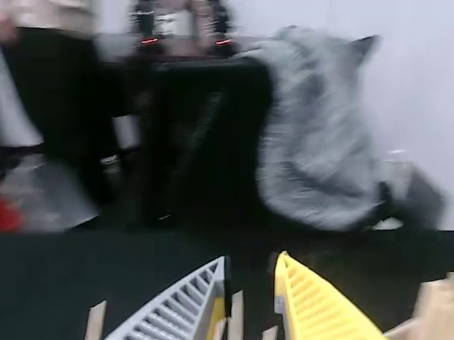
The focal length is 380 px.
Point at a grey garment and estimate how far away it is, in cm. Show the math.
Pixel: (316, 178)
Edge pixels: (305, 29), (314, 227)
Span in pixels = √((314 − 305)² + (227 − 29)²) = 198 px
True span ≈ 27.2 cm
Distance = focal length × true span / span in pixels = 380 × 27.2 / 198 = 52.2 cm
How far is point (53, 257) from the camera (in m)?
0.484
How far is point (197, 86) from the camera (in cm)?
52.0
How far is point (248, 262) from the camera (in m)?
0.483
